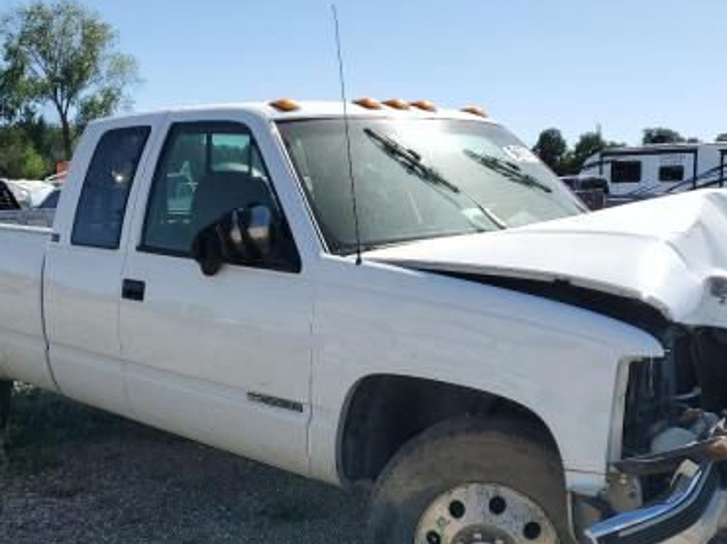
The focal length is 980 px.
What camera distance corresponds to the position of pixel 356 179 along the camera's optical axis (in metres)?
4.16

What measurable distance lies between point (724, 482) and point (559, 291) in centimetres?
81

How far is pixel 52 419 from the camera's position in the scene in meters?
6.80

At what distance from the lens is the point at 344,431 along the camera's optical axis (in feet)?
12.2

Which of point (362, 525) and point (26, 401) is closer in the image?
point (362, 525)

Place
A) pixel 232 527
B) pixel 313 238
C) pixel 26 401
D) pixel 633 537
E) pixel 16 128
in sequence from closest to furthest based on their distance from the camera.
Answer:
1. pixel 633 537
2. pixel 313 238
3. pixel 232 527
4. pixel 26 401
5. pixel 16 128

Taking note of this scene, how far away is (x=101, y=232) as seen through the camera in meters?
4.81

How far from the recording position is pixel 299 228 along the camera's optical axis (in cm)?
390

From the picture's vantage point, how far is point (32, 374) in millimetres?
5240

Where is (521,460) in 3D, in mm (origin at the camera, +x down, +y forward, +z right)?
(623, 3224, 522)

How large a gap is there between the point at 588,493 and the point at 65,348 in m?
2.94

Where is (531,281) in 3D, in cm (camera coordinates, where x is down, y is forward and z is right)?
(3, 335, 57)

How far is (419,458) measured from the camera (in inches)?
134

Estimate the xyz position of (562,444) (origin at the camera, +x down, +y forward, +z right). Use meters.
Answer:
(0.55, 3.09, 0.63)

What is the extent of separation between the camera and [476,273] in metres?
3.41

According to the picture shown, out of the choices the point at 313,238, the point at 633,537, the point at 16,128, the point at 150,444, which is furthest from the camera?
the point at 16,128

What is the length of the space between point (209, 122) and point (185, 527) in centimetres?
199

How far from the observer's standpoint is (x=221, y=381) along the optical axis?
4142 millimetres

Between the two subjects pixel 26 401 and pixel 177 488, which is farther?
pixel 26 401

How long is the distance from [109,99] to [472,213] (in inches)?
2288

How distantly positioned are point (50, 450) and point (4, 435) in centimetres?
29

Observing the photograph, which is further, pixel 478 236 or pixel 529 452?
pixel 478 236

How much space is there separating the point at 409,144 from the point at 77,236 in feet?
5.74
